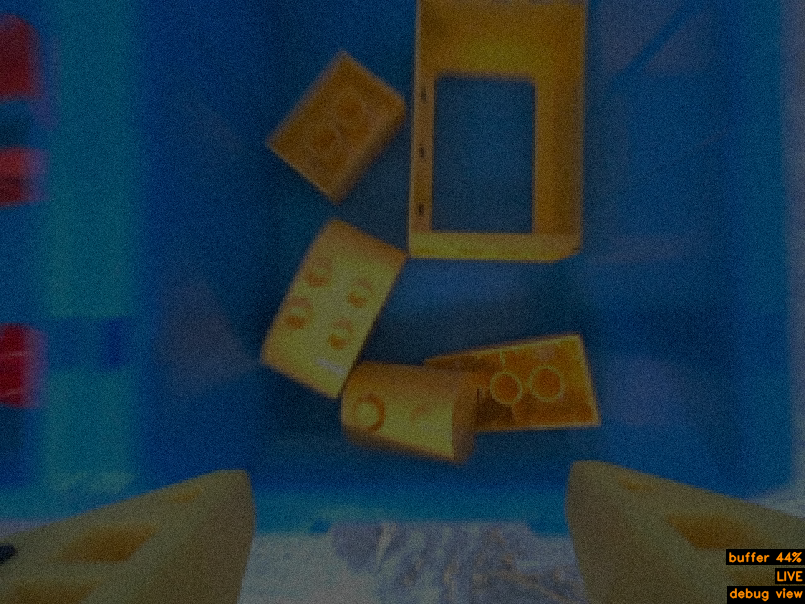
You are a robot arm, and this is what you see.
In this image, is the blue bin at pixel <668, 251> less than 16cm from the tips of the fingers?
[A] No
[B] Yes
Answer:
[B] Yes
